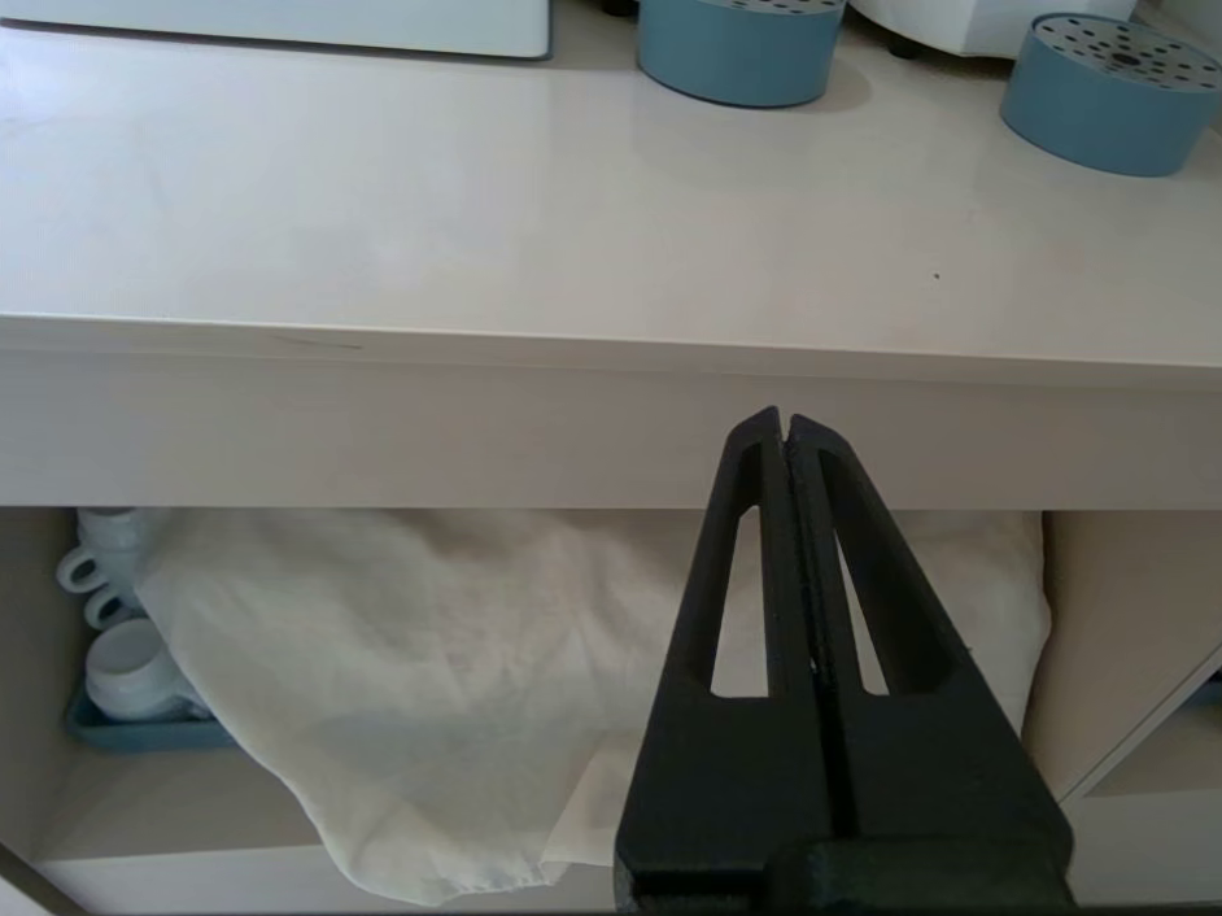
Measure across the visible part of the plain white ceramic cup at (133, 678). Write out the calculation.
True size ≈ 7.8 cm
Opposite edges: (104, 633), (159, 719)
Size in the image = √((159 - 104)² + (719 - 633)²) = 102 px
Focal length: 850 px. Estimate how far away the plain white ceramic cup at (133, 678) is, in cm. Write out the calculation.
Depth = focal length × true size / size in the image = 850 × 7.8 / 102 = 65.0 cm
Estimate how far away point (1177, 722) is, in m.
0.82
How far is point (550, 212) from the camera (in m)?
0.38
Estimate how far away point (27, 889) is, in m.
0.60
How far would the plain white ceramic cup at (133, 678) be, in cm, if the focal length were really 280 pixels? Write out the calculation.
Depth = focal length × true size / size in the image = 280 × 7.8 / 102 = 21.4 cm
